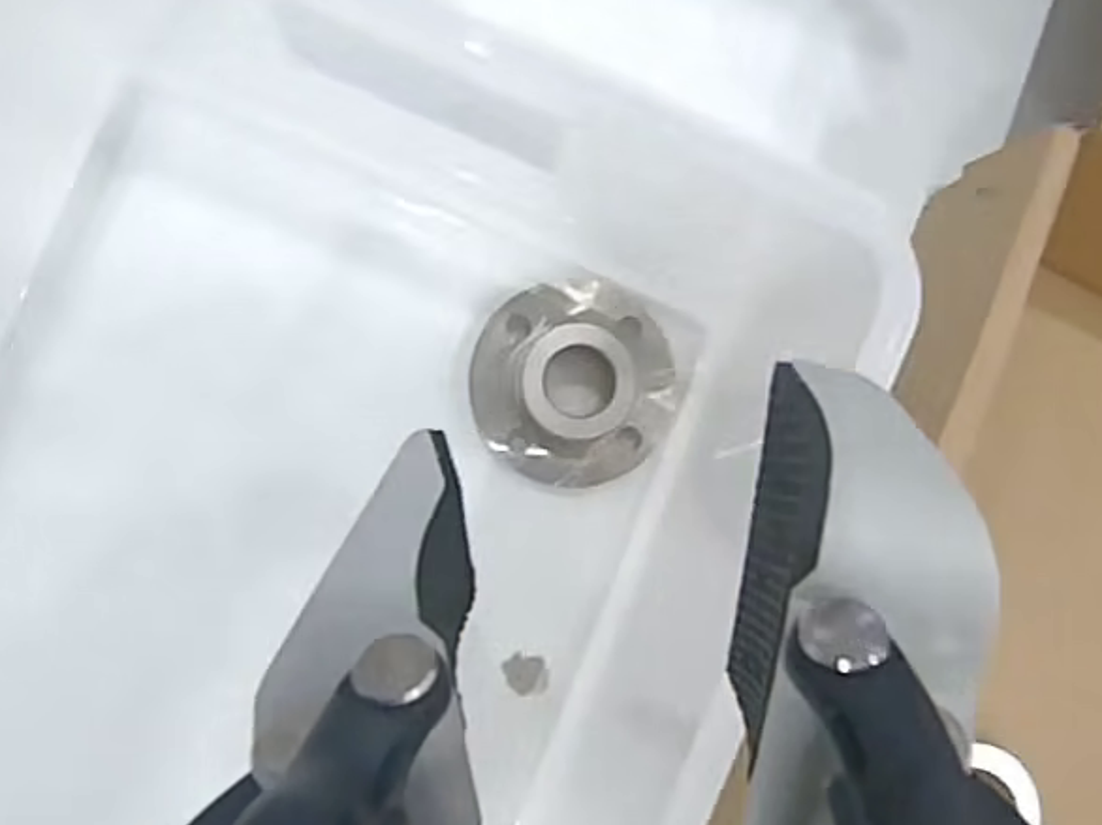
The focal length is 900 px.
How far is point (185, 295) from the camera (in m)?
0.240
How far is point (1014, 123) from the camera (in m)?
0.276
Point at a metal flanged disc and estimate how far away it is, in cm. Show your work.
Position in the image: (570, 374)
Edge pixels: (549, 284), (595, 484)
Size in the image = sqrt((595 - 549)^2 + (484 - 284)^2) = 205 px
Real size ≈ 5.8 cm
Depth = focal length * real size / size in the image = 900 * 5.8 / 205 = 25.5 cm
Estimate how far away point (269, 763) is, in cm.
7.9
